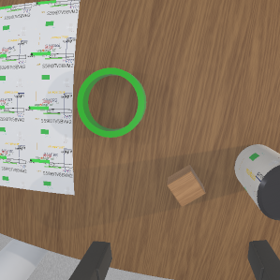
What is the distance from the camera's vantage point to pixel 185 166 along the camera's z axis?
0.39m

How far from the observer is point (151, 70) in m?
0.37

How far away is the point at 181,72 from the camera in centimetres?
36.8

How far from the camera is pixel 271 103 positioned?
0.36m

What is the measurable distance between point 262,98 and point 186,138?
0.12 meters

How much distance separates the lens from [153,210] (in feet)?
1.33

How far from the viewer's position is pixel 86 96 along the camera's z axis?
37.8 centimetres

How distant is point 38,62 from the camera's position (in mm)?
390

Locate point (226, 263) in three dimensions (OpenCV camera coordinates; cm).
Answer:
(13.6, 20.6, 40.8)

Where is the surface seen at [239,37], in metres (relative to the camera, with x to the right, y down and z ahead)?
(0.136, -0.144, 0.350)

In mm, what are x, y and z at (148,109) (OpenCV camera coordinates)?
(12, -43, 382)

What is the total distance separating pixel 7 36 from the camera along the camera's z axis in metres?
0.39

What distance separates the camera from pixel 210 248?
406 millimetres
